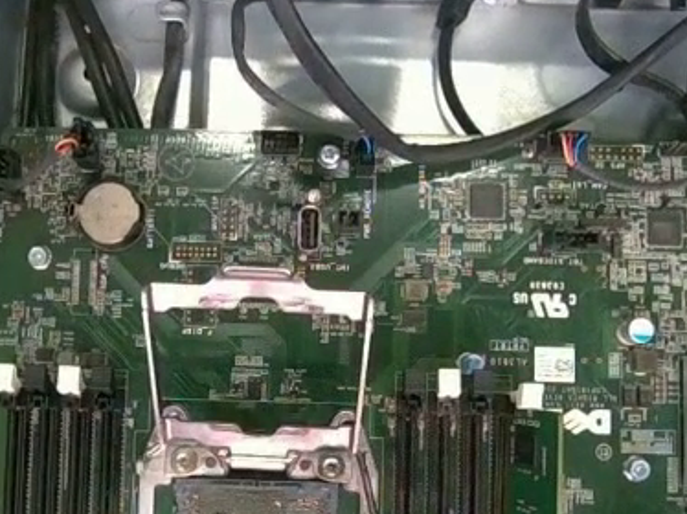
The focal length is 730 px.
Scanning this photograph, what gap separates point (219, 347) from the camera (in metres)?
0.23

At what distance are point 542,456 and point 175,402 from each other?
11.3 centimetres

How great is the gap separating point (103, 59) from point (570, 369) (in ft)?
0.62

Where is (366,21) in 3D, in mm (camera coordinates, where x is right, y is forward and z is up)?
(8, 269, 83)

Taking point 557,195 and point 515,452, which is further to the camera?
point 557,195

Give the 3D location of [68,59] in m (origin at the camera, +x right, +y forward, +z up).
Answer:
(-0.098, 0.261, 0.070)

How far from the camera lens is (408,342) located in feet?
0.78

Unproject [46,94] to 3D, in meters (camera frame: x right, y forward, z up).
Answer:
(-0.105, 0.257, 0.058)

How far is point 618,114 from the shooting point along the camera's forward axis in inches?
10.42

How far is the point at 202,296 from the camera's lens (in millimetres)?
231

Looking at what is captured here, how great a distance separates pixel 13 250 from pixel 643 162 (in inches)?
8.24

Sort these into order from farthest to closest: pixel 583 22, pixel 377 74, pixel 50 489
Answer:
1. pixel 377 74
2. pixel 583 22
3. pixel 50 489

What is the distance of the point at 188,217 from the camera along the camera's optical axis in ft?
0.79

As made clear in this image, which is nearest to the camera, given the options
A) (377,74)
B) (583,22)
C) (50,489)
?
(50,489)

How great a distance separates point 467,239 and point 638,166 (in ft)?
0.20

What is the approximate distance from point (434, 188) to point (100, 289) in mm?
114

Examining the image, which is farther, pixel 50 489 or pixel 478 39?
pixel 478 39

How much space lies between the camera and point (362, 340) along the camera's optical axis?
0.24 meters

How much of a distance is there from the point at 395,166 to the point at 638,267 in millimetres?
85

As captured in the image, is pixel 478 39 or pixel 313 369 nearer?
pixel 313 369

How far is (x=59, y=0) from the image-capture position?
10.18 inches

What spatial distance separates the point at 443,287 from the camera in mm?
240

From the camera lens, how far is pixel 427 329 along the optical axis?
23.7cm
